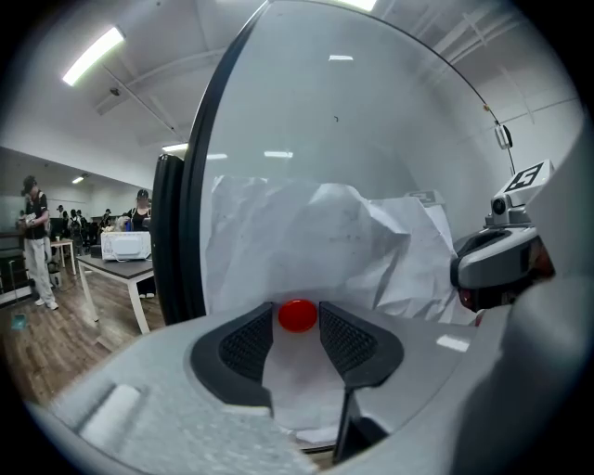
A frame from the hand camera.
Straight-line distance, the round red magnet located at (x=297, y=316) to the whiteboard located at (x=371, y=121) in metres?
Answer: 0.20 meters.
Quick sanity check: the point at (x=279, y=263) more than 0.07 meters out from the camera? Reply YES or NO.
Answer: YES.
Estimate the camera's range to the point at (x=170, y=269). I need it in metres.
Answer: 0.09 meters.
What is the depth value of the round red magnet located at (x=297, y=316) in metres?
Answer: 0.11 meters.
